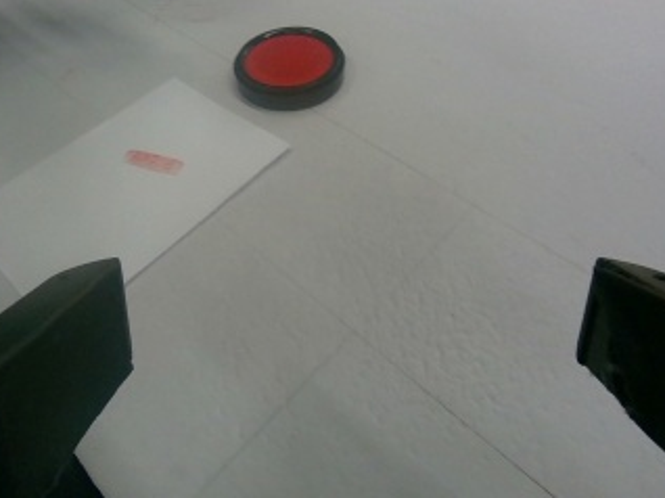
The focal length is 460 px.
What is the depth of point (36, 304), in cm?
6.9
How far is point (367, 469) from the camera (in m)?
0.162
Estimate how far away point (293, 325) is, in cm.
19.5
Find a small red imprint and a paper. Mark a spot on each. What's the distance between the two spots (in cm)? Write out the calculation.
Small red imprint: pixel (147, 160), depth: about 25.4 cm
Paper: pixel (113, 199), depth: about 23.9 cm
Gap across the image: about 2.7 cm
Depth gap = 25.4 - 23.9 = 1.5 cm
Distance = sqrt(gap across the image^2 + depth gap^2) = sqrt(2.7^2 + 1.5^2) = 3.1 cm
